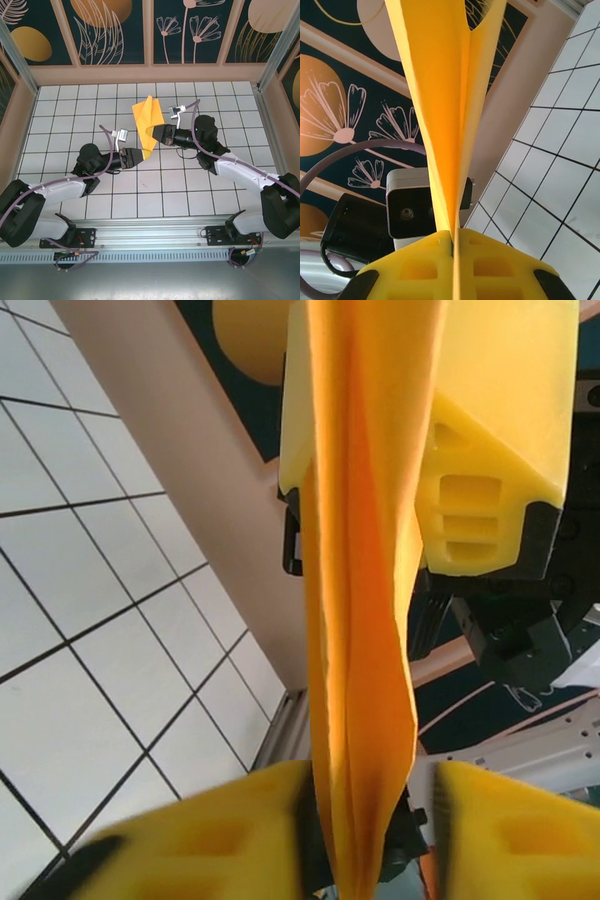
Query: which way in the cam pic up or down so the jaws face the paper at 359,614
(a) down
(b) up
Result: b
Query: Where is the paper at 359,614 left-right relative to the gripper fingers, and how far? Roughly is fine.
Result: left 2 millimeters
